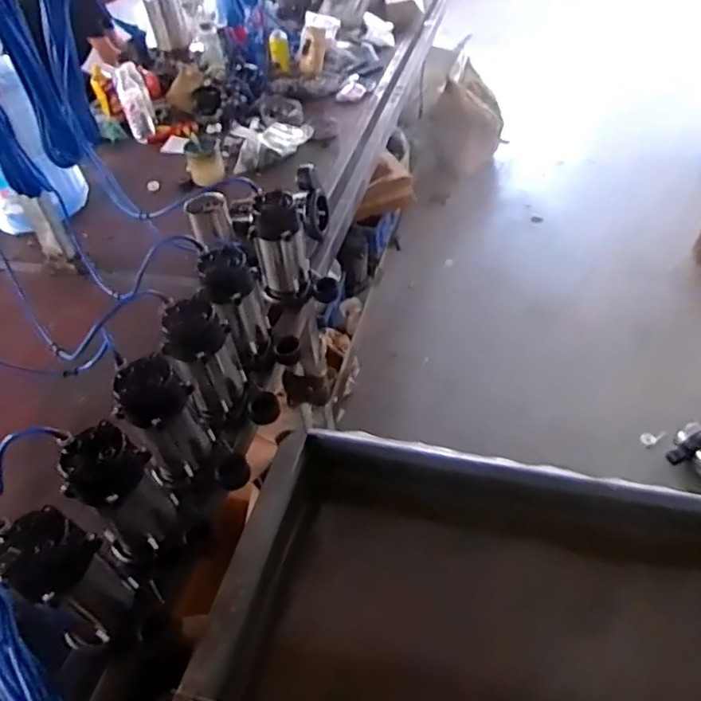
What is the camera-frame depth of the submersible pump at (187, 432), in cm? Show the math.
Opposite edges: (130, 361), (232, 490)
Physical span parallel to the image plane ≈ 25.1 cm
Span in the image = √((232 − 130)² + (490 − 361)²) = 164 px
Focal length ≈ 580 px
Depth = focal length × physical span / span in the image = 580 × 25.1 / 164 = 88.8 cm
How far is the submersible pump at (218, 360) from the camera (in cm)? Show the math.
Opposite edges: (171, 302), (261, 423)
Physical span parallel to the image plane ≈ 25.4 cm
Span in the image = √((261 − 171)² + (423 − 302)²) = 151 px
Depth = focal length × physical span / span in the image = 580 × 25.4 / 151 = 97.6 cm
